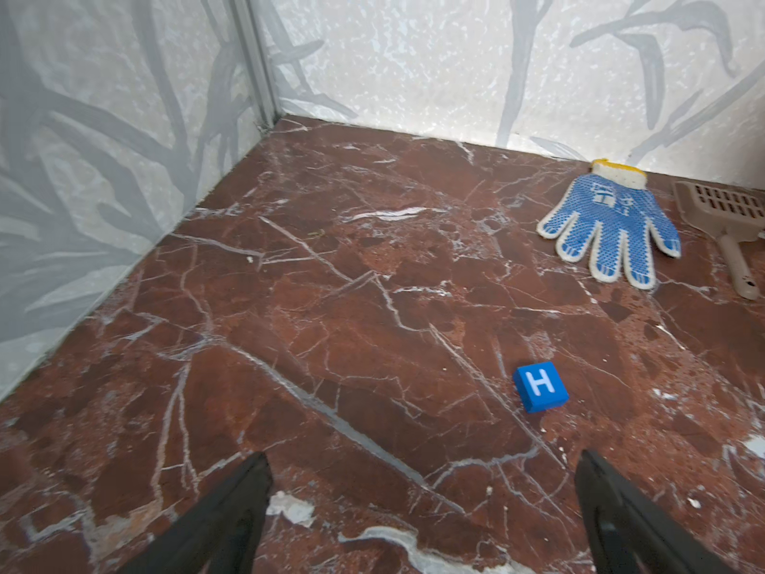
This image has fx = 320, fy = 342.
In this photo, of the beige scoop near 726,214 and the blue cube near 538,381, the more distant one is the beige scoop.
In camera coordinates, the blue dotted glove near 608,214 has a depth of 39.6 centimetres.
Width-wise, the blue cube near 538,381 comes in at 3.4 centimetres.
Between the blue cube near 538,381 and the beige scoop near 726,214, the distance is 34.0 centimetres.
